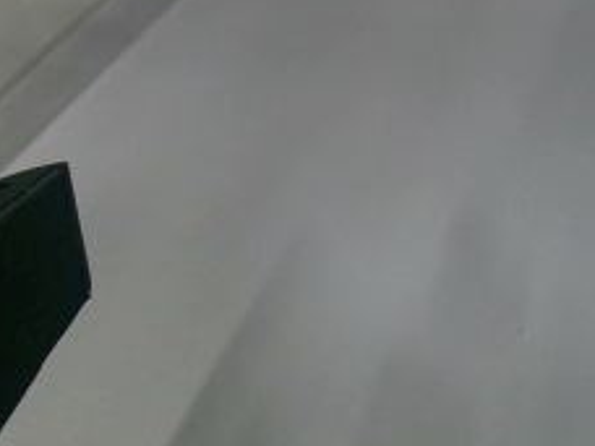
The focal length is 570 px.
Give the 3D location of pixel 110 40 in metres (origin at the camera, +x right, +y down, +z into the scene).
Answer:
(-0.066, -0.065, 0.202)

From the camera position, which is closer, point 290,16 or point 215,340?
point 215,340

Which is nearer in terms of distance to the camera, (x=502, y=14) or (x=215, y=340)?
(x=215, y=340)

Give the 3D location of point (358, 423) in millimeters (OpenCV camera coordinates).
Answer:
(14, 44, 126)

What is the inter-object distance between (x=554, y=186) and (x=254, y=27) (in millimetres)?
114

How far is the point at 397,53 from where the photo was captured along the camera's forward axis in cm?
18.6

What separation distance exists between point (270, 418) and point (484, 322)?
55mm

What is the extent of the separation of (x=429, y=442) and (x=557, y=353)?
1.43 inches

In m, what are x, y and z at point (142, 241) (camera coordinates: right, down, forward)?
(-0.042, 0.005, 0.156)

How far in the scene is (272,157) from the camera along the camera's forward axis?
0.17 metres

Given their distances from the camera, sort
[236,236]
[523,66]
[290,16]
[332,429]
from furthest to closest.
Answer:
[290,16] → [523,66] → [236,236] → [332,429]

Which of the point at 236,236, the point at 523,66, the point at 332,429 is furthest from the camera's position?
the point at 523,66

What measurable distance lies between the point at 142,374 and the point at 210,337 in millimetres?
18

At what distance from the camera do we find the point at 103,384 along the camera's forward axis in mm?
136

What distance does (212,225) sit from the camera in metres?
0.16

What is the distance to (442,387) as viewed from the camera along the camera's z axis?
0.419ft

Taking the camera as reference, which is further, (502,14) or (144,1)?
(144,1)

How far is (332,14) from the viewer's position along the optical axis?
19.9 cm

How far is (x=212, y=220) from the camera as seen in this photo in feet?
0.52

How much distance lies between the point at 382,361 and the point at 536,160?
7.4cm

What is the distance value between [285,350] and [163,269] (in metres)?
0.04

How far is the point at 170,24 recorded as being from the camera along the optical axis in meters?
0.20

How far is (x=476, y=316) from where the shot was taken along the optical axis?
5.34 inches
